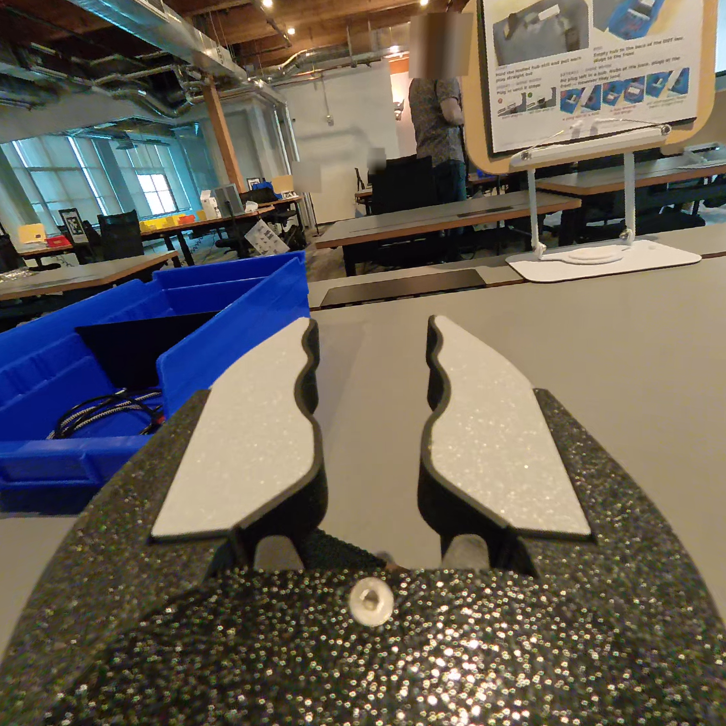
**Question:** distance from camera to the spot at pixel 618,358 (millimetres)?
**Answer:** The spot at pixel 618,358 sits about 307 millimetres away.

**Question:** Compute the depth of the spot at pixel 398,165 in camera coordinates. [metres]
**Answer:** 2.638 metres or so.

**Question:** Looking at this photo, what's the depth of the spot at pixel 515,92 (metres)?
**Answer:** The spot at pixel 515,92 sits about 0.507 metres away.

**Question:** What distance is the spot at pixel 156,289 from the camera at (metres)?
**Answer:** About 0.480 metres from the camera.

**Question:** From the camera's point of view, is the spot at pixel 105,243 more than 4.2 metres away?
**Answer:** No.

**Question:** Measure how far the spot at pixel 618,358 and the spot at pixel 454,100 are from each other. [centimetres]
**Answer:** My estimate is 276.4 centimetres.

